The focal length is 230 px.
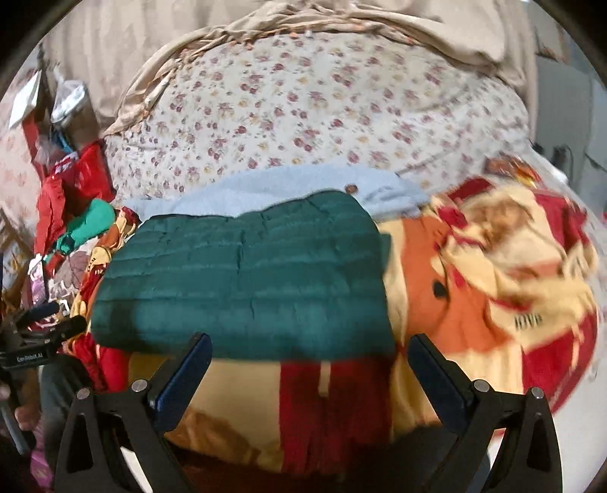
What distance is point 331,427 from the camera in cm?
21.1

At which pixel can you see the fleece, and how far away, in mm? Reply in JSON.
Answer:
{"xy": [266, 186], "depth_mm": 539}

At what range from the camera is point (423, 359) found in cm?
8.7

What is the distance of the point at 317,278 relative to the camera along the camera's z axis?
0.248 meters

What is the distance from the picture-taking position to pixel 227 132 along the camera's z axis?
0.550m

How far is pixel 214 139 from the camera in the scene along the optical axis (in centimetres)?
56.5

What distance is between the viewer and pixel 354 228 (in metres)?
0.300

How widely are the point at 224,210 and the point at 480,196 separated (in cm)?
61.0

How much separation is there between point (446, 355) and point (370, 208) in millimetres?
313

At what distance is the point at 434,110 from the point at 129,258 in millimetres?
810

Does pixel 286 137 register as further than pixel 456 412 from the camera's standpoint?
Yes

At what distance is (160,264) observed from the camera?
0.295 meters

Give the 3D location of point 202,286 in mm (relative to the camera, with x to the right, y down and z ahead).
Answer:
(-120, 21, 255)

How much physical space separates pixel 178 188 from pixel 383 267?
640 millimetres

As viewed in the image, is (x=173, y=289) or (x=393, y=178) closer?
(x=173, y=289)

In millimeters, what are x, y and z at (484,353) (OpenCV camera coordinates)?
(228, 108, 221)

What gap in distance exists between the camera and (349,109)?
0.507 metres
